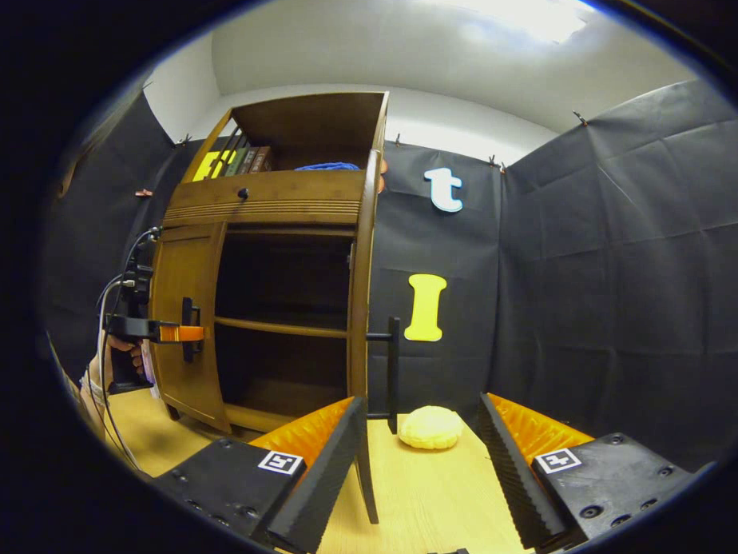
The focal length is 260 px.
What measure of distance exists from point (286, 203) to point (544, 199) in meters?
1.003

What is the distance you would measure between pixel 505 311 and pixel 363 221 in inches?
40.68

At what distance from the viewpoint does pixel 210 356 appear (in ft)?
1.451

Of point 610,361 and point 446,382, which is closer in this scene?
point 610,361

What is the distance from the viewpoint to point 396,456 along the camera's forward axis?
47.0 centimetres

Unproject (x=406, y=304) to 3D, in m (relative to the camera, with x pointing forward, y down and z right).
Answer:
(1.044, 0.128, 0.156)

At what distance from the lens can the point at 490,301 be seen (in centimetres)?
107.9

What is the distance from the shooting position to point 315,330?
19.54 inches

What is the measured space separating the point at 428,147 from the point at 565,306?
116.5cm

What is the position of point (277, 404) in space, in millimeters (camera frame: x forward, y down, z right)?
(647, 420, -295)

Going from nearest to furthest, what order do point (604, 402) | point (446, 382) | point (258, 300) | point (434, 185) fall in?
1. point (604, 402)
2. point (258, 300)
3. point (446, 382)
4. point (434, 185)

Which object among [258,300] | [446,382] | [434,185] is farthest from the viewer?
[434,185]

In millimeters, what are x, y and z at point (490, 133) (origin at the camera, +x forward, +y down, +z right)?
(1433, -1202, 812)

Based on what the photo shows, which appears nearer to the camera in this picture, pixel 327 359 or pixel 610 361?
pixel 610 361

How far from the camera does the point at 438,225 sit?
1113 millimetres

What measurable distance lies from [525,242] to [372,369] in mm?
899

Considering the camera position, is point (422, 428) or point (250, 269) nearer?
point (422, 428)

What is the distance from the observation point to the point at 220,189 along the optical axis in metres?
0.524

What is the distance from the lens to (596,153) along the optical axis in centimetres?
56.1

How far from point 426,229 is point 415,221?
0.065 metres

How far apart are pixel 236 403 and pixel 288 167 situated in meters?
0.979

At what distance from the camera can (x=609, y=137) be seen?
1.583 ft

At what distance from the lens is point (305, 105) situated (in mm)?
691
